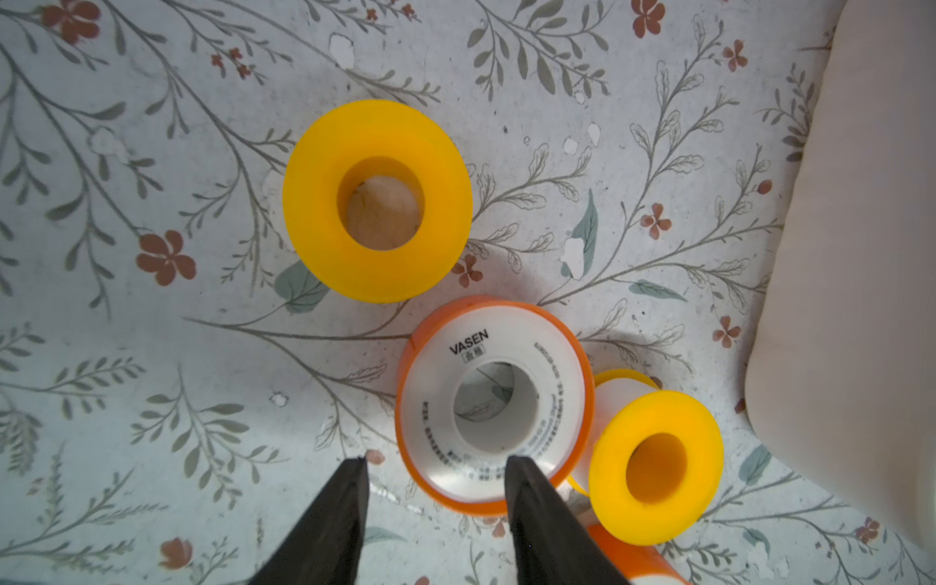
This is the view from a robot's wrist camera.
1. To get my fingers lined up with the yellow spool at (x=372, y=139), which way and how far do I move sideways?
Should be 2.3 centimetres left.
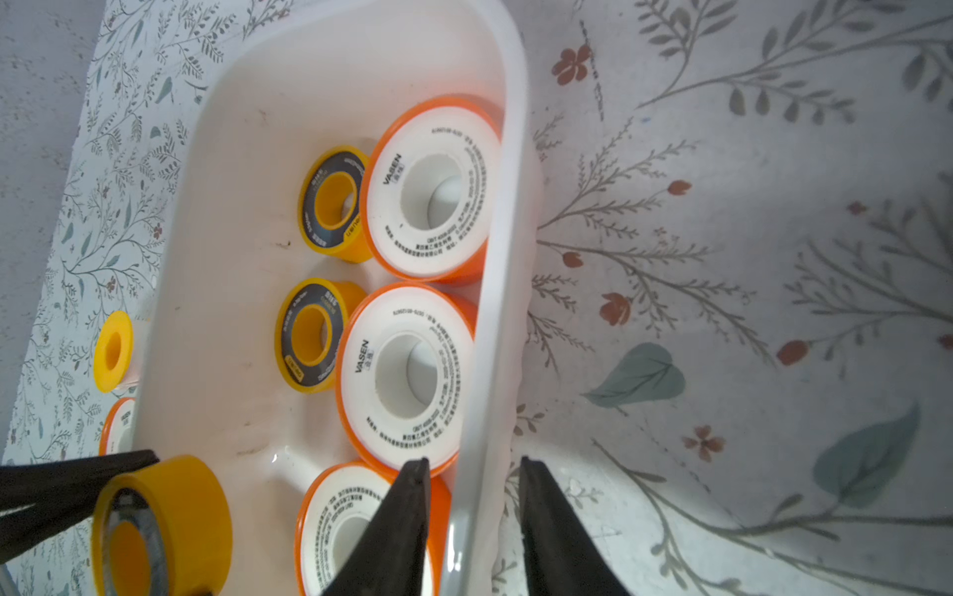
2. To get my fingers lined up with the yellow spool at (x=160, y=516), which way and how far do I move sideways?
Should be 10.5 centimetres left.
